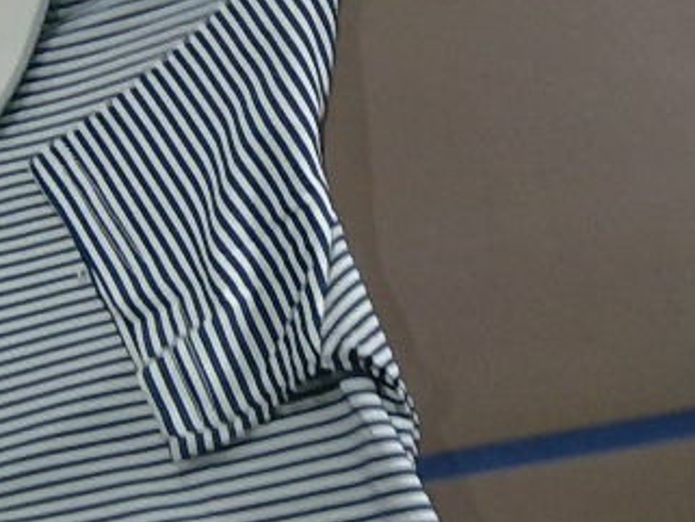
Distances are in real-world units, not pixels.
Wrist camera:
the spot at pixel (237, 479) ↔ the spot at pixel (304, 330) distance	0.06 m
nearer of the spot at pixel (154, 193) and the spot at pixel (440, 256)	the spot at pixel (440, 256)
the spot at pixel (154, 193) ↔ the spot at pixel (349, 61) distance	0.10 m
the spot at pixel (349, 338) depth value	0.38 m
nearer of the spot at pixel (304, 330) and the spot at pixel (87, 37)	the spot at pixel (304, 330)
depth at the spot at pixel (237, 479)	0.38 m
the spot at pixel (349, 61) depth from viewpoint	0.42 m
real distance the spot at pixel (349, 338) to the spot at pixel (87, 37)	0.20 m
